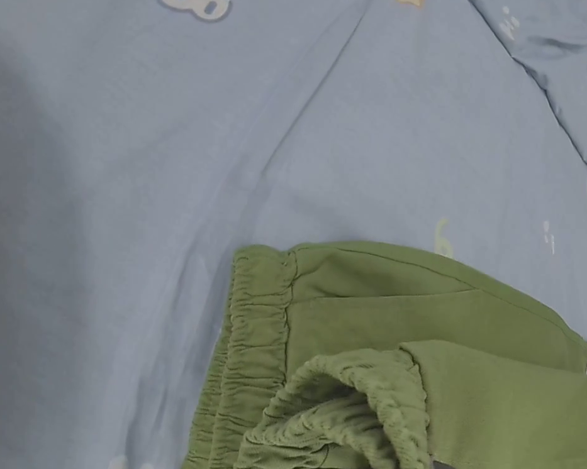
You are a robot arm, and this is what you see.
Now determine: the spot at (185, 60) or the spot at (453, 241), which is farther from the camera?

The spot at (453, 241) is further away.

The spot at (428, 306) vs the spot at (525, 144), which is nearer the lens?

The spot at (428, 306).

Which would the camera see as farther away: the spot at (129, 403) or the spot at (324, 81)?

I'd go with the spot at (324, 81).

